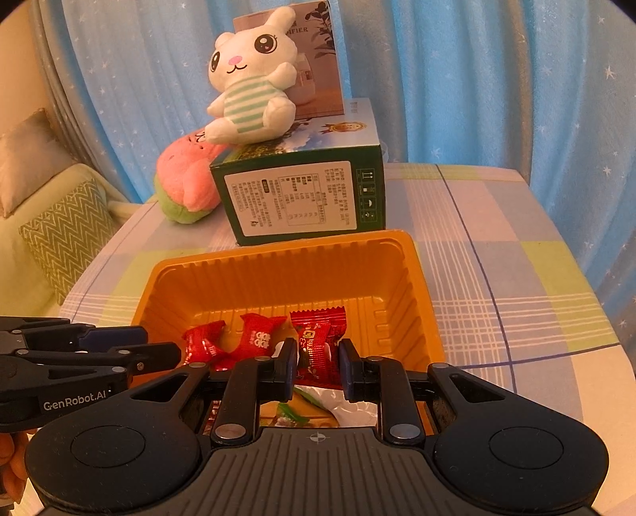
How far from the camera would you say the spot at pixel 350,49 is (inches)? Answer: 16.1
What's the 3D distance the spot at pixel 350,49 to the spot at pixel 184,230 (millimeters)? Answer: 433
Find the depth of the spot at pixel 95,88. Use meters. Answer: 0.752
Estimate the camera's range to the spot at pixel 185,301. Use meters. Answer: 0.313
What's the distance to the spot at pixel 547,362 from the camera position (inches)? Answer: 8.5
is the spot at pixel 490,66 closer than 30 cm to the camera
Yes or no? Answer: no
